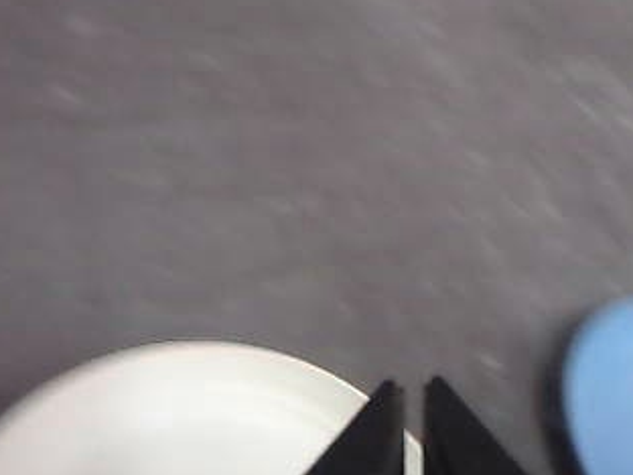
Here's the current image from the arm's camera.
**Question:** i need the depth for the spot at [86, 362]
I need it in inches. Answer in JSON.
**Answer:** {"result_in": 16.8}

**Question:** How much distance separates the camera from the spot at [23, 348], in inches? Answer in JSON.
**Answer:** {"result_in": 16.6}

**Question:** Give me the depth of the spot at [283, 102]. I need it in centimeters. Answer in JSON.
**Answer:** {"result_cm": 59.6}

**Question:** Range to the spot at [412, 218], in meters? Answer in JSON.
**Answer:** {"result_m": 0.553}

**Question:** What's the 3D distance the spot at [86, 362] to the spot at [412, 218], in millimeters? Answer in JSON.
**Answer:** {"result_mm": 214}

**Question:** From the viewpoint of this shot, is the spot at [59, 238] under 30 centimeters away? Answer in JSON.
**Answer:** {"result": false}

